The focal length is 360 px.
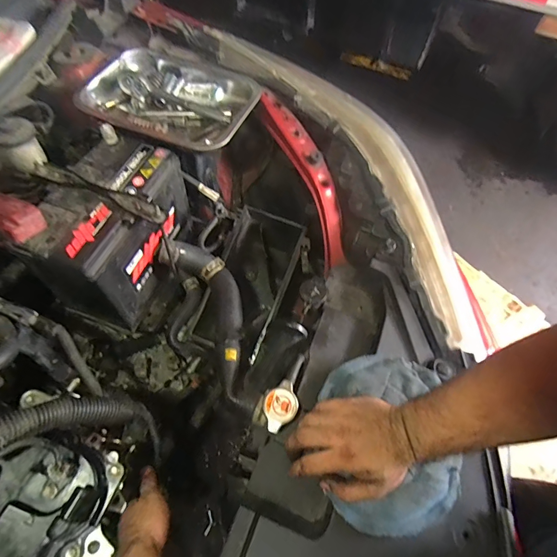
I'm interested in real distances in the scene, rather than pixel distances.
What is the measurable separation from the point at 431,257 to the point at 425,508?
332 mm

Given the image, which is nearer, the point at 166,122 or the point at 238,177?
the point at 166,122

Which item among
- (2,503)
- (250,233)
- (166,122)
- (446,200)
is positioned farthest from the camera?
(446,200)

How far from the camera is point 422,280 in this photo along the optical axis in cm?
52.6

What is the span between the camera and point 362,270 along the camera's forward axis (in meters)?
0.586

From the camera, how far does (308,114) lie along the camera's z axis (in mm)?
626

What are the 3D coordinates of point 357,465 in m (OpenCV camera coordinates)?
(0.081, 0.193, 0.375)

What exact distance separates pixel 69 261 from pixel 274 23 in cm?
216.1

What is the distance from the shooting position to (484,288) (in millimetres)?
1605

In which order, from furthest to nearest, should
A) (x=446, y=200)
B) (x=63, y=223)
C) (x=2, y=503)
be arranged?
(x=446, y=200), (x=63, y=223), (x=2, y=503)

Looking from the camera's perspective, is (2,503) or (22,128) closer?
(2,503)

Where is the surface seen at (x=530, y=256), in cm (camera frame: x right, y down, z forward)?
(123.1, -10.6, 177.4)

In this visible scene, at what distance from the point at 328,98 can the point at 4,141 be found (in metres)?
0.504

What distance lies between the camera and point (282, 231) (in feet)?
2.173

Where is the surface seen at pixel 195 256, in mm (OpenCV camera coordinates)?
(-138, -37, 607)

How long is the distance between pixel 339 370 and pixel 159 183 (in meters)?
0.367

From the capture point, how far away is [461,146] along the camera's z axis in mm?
2220

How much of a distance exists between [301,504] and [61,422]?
0.923 feet

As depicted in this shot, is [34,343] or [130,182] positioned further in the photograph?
[34,343]

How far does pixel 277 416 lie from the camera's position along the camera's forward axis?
1.427ft

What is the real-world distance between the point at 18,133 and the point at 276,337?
1.512 feet

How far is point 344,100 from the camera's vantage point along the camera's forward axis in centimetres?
65.2

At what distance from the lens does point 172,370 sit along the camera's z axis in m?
0.715
